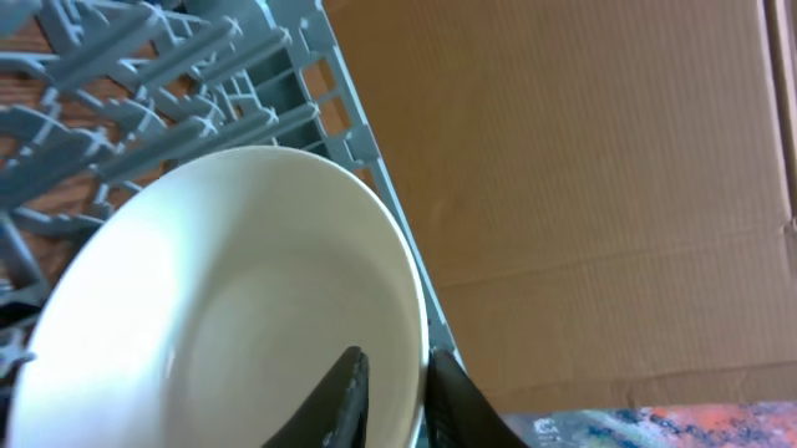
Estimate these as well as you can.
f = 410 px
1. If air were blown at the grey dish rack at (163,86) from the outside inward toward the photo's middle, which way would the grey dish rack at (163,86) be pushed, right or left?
right
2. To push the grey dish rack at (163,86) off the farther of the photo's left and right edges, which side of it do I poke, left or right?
left
